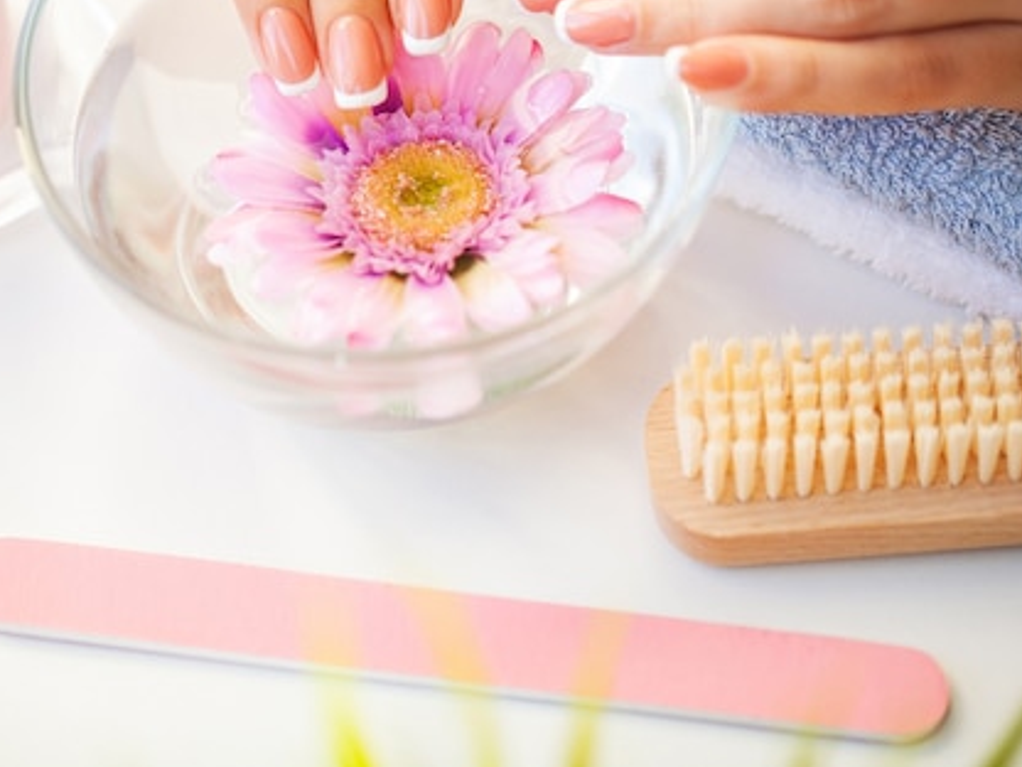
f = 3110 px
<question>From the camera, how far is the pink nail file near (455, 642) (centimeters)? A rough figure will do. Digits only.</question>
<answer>55</answer>
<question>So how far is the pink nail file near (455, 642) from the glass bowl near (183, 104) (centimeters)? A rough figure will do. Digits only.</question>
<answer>12</answer>
